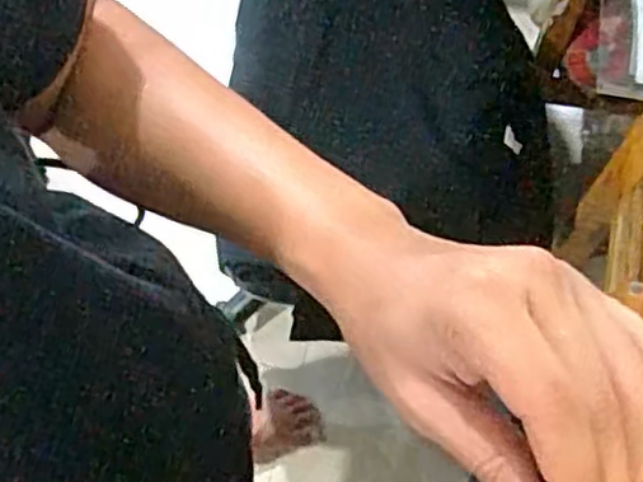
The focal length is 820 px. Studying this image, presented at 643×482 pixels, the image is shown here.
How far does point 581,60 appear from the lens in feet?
4.221

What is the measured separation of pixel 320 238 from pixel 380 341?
0.056 metres

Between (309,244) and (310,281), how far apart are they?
0.014m

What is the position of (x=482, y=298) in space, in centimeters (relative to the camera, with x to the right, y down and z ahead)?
(4.6, 1.6, 23.4)

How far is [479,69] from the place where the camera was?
1359 mm

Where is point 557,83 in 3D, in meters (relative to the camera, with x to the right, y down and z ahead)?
(0.408, -0.272, 1.373)

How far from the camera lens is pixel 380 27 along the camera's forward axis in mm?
1348

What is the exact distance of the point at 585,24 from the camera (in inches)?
48.63

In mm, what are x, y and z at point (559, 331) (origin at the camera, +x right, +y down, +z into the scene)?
(69, 25, 235)

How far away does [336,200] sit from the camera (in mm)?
327

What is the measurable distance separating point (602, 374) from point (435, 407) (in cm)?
5.1

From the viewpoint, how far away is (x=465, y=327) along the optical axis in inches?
9.19

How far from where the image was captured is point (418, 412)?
0.260m

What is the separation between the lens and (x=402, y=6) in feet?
4.330

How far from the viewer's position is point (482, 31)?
1.323 meters

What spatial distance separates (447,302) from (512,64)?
1.187 meters

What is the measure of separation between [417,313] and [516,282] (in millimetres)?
31

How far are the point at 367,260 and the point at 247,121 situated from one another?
109 mm

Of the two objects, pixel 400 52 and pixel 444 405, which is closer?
pixel 444 405
